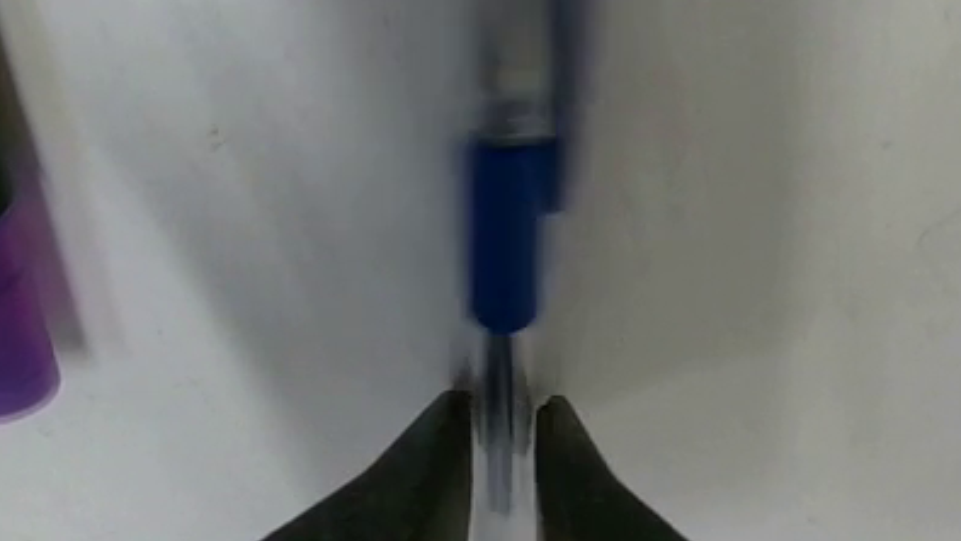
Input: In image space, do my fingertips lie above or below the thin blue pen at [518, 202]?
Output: below
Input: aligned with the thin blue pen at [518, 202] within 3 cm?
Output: no
